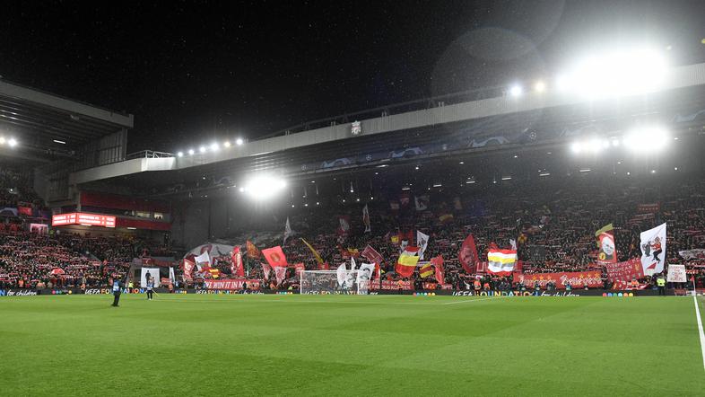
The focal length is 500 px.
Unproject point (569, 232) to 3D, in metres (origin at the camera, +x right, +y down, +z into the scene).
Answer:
(18.33, 2.85, 42.50)

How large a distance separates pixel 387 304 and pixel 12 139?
1756 inches

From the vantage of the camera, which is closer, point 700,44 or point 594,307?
point 594,307

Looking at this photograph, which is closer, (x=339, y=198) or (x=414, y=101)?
(x=414, y=101)

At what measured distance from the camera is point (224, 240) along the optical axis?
64.8m

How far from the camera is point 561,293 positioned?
1340 inches

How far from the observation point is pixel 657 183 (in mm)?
45188

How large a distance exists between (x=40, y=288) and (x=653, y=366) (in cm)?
4775

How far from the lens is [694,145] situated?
4109 centimetres

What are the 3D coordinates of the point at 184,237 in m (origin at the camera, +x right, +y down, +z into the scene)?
(-23.21, 5.38, 69.31)

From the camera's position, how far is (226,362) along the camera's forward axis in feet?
26.9

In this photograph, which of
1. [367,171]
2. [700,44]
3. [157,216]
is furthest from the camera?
[157,216]

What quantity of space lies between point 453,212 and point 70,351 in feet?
153

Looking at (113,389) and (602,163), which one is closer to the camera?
(113,389)

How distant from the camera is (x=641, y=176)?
46875mm

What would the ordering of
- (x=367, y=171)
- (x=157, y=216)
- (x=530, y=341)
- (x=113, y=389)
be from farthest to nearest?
1. (x=157, y=216)
2. (x=367, y=171)
3. (x=530, y=341)
4. (x=113, y=389)

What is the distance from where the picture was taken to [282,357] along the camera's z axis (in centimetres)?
866

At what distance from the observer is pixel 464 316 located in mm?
17109

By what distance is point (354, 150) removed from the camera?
4481 cm

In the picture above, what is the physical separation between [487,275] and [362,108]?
654 inches

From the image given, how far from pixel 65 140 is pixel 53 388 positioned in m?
58.8

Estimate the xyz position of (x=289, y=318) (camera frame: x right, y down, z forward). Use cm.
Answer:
(-214, 405, 1697)

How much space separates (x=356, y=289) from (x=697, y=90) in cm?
2706
